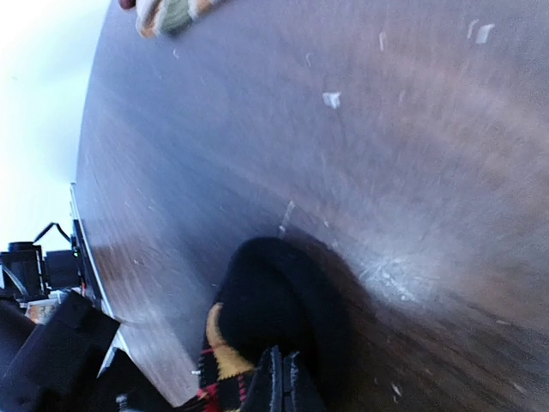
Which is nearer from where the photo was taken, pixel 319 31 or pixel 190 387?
pixel 319 31

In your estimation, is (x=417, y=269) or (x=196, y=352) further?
(x=196, y=352)

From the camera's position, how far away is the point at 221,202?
0.408 ft

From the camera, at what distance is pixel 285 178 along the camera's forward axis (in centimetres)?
9.8

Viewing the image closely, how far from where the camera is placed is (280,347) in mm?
87

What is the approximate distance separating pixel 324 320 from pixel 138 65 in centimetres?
23.8

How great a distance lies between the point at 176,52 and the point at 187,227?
10.8 cm

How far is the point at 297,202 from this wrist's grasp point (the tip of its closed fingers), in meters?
0.055

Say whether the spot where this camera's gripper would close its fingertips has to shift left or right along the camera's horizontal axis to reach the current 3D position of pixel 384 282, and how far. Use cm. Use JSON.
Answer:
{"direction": "right", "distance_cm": 2.7}

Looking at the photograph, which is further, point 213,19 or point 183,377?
point 183,377

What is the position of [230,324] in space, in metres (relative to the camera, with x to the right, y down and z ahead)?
(-0.018, 0.045, 0.101)

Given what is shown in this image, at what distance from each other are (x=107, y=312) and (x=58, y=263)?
0.395ft

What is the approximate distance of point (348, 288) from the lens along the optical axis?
8.2 cm

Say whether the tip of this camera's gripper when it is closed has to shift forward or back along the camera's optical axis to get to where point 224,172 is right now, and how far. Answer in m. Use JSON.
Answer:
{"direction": "forward", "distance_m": 0.030}

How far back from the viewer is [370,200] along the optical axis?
3.04 inches

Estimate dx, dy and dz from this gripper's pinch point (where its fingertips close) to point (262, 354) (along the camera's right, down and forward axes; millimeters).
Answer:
(-8, -2, 1)

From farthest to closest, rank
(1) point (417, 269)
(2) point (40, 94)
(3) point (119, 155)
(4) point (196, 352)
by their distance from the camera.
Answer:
(2) point (40, 94) → (3) point (119, 155) → (4) point (196, 352) → (1) point (417, 269)

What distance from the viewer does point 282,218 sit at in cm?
10.0

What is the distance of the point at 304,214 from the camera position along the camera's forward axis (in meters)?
0.093

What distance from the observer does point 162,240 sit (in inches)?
6.71

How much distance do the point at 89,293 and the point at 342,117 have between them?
440 mm

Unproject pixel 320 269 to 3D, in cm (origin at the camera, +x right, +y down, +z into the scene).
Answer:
(1.3, 2.0, 8.8)

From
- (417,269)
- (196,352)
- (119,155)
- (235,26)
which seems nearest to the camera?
(417,269)

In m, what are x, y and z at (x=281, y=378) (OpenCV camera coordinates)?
(0.001, 0.050, 0.073)

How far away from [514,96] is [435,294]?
0.052m

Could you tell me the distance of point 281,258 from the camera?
3.59 inches

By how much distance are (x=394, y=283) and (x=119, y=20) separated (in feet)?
1.333
